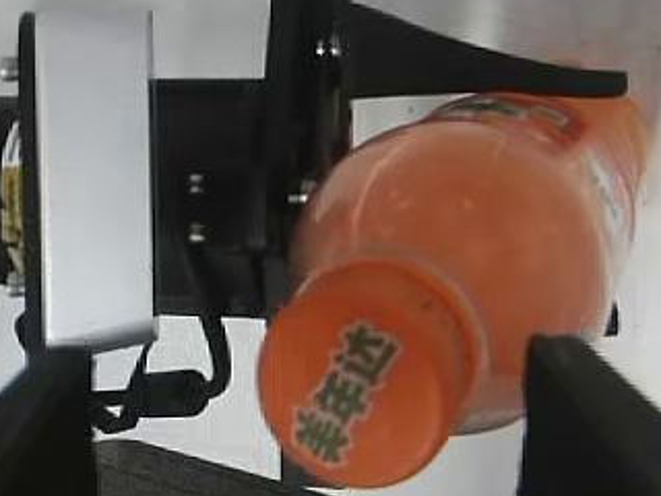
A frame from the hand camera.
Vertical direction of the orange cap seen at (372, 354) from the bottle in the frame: down
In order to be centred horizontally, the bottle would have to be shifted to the left.
